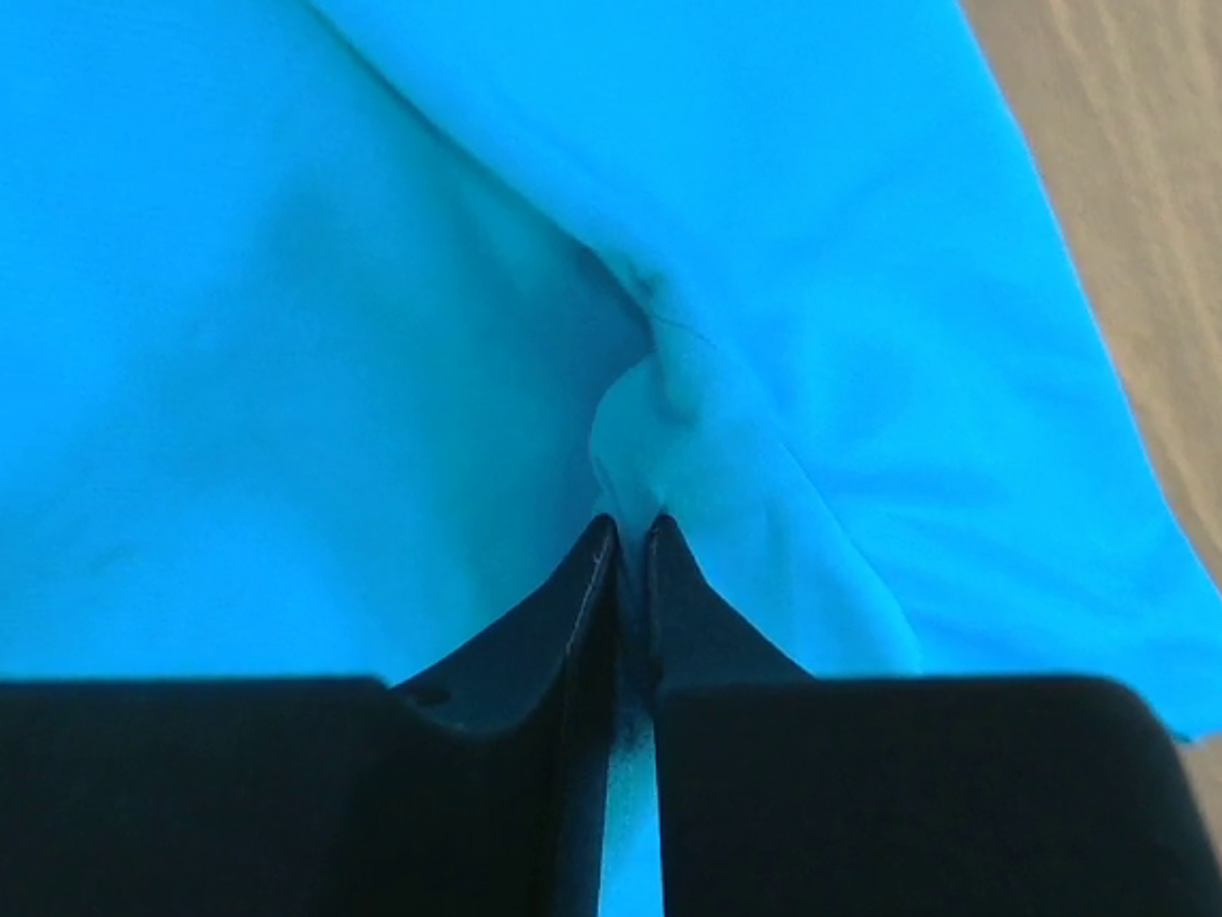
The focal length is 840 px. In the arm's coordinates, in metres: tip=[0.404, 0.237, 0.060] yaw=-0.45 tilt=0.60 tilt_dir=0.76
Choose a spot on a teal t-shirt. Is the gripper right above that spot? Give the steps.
Teal t-shirt: pixel (295, 225)
Spot straight below the gripper: (608, 484)
Gap right in the picture ≈ -0.055 m
Gap up in the picture ≈ 0.052 m
Picture right, in the arm's axes = (cos(yaw), sin(yaw)) = (cos(-0.45), sin(-0.45)) = (0.900, -0.435)
Picture up, in the arm's axes = (-sin(yaw), cos(yaw)) = (0.435, 0.900)
Move = gap right × picture right + gap up × picture up = -0.055 × (0.900, -0.435) + 0.052 × (0.435, 0.900) = (-0.027, 0.071) m
Goal = tip + move = (0.404, 0.237) + (-0.027, 0.071) = (0.377, 0.308) m
Length of the move = √((-0.027)² + 0.071²) = 0.076 m
Lined up (within 0.02 m)? 0.076 ≥ 0.02, so no
